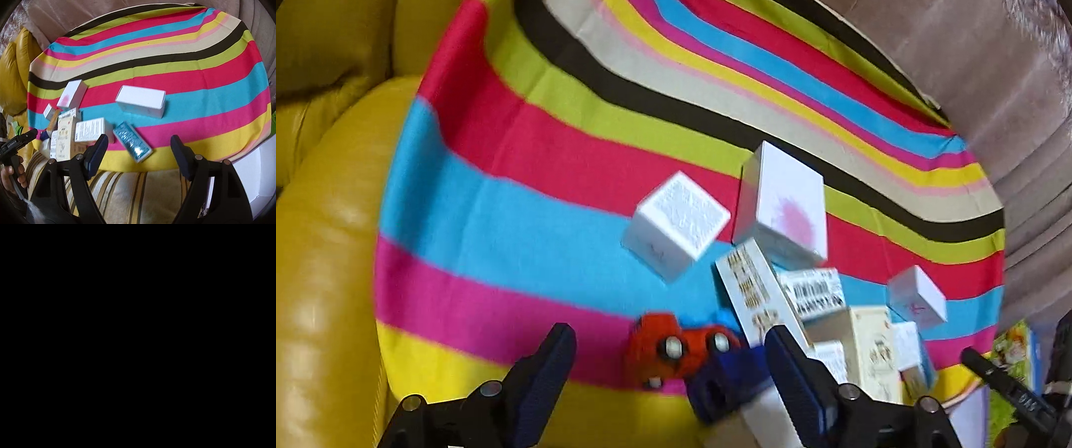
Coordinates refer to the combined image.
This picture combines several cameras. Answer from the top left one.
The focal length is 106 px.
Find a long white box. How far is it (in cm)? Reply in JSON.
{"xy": [141, 101], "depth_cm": 17.4}
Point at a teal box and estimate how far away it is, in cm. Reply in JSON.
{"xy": [133, 145], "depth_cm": 15.6}
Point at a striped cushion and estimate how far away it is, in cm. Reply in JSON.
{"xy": [120, 189], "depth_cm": 11.6}
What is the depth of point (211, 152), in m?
0.143
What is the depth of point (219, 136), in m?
0.151
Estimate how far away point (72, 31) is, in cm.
39.4
